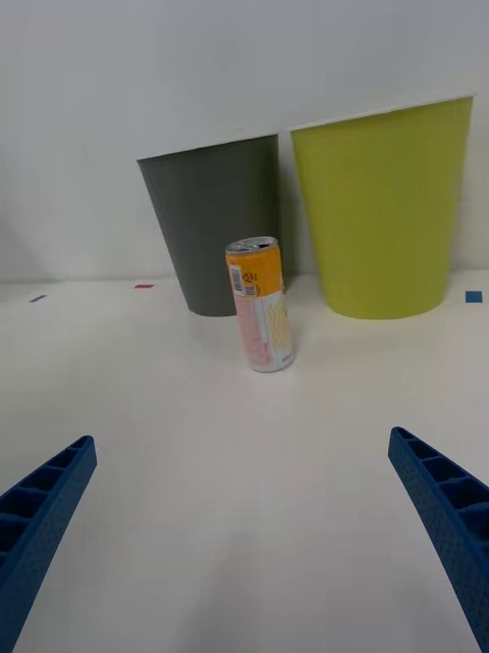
1. Tell me how far into the scene the can at <260, 305> sits, measured from the camera.
15.3 in
2. Find the distance between pixel <170, 558> and the camera.
9.7 in
3. How far away from the viewer does pixel <40, 216> sit?
33.3 in
4. I'd like to know the distance between pixel <368, 355> and the can at <260, 305>.
5.2 in
5. Estimate how far from the lens pixel <116, 279> is.
34.1 in
6. I want to know how far pixel <116, 279> is from pixel <170, 558>.
27.8 in
7. Pixel <225, 219> nearer to the lens than pixel <368, 355>?
no
8. Please compute the straight-line distance between pixel <40, 216> and pixel <225, 219>.
21.3 in
